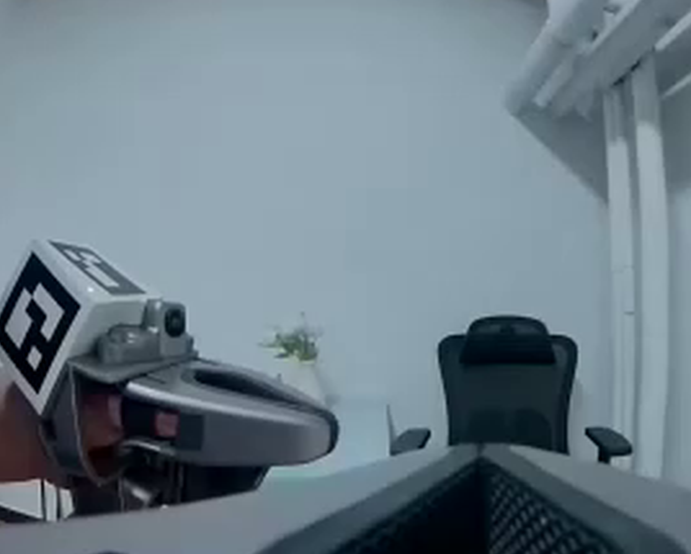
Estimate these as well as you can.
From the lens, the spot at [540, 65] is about 1044 mm away.
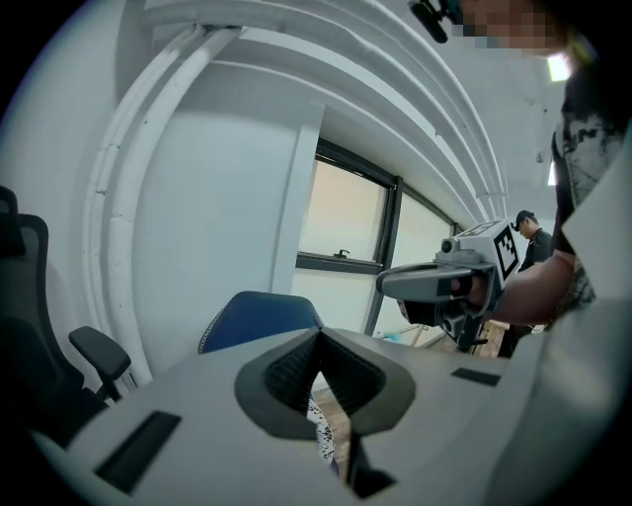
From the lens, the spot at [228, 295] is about 549 mm away.
